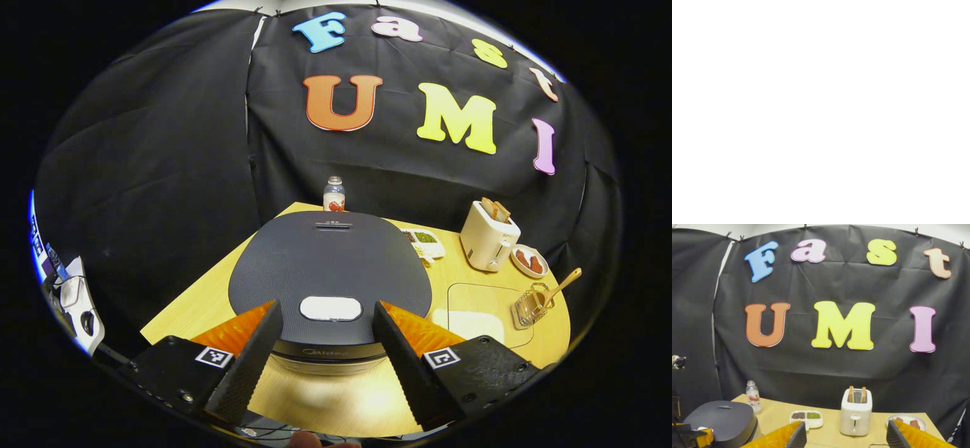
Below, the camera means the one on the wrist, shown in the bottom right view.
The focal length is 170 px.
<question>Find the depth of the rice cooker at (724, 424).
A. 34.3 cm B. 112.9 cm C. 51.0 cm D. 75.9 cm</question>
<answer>A</answer>
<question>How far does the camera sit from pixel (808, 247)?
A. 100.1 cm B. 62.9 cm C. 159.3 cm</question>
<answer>A</answer>
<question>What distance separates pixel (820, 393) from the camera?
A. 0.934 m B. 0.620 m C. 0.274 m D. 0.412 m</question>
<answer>A</answer>
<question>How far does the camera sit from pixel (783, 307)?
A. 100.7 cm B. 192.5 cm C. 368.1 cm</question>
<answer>A</answer>
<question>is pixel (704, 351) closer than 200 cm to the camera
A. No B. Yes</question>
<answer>B</answer>
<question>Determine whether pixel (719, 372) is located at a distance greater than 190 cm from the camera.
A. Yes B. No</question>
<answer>B</answer>
